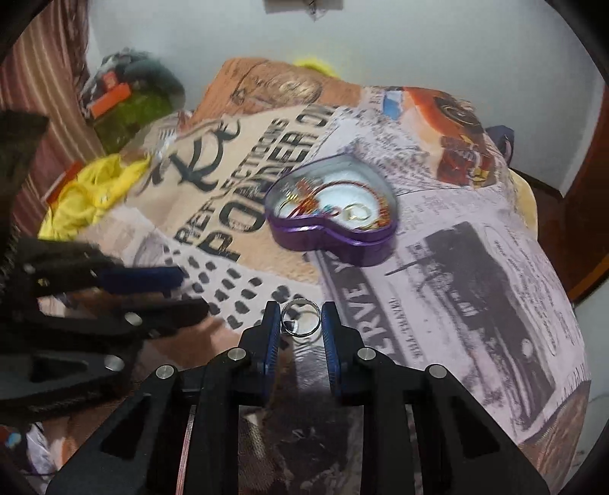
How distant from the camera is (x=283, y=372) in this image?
11.9 cm

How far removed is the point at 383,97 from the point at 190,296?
0.663 metres

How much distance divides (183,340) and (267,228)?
115 millimetres

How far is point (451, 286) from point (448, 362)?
0.055m

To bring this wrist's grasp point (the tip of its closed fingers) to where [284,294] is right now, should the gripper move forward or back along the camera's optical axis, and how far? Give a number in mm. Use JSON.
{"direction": "forward", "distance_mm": 25}

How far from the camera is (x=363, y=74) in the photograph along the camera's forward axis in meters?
0.984

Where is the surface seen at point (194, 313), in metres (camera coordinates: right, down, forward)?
(-0.055, 0.033, 0.115)

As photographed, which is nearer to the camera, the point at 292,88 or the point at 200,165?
the point at 200,165

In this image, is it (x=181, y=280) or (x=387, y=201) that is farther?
(x=387, y=201)

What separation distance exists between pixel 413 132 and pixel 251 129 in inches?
12.03

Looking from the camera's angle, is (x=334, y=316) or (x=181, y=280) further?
(x=181, y=280)

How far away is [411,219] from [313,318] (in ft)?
0.391

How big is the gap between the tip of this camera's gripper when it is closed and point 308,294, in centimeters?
2.4

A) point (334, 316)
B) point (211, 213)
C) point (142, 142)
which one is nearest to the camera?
point (334, 316)

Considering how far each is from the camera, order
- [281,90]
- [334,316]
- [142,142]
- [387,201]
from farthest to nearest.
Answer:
[142,142] > [281,90] > [387,201] > [334,316]

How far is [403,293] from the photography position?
141mm

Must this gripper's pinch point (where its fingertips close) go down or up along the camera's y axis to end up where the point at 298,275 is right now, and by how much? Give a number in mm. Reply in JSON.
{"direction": "up", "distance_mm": 20}

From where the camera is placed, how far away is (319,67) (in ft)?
3.322

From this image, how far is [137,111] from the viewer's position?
1050 mm

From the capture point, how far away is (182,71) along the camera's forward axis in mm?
1109

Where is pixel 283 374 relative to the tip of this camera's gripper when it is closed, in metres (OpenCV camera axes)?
(-0.009, 0.032, -0.011)

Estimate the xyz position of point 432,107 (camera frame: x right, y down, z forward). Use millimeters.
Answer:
(332, -354, 426)

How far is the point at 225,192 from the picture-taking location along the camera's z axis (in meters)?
0.223

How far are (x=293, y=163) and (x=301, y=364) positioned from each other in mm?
192

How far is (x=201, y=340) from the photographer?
0.133 metres

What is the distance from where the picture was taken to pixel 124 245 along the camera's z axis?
0.160 m

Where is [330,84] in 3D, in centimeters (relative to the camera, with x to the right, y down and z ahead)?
(8.9, -44.6, 50.6)
